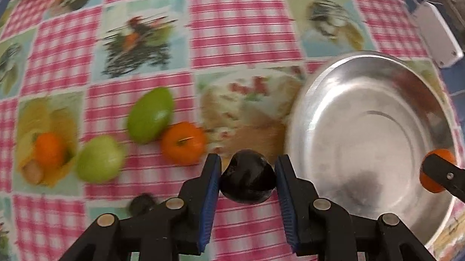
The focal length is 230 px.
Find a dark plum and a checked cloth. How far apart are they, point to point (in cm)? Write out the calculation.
Dark plum: pixel (248, 181), depth ≈ 10.3 cm
Checked cloth: pixel (234, 15), depth ≈ 26.8 cm
Gap in the image plane ≈ 14.0 cm
Depth gap = 26.8 - 10.3 = 16.5 cm
Straight-line distance = sqrt(gap in the image plane^2 + depth gap^2) = sqrt(14.0^2 + 16.5^2) = 21.6 cm
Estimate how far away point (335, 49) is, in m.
0.265
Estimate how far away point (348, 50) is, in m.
0.269
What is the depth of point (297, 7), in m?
0.285
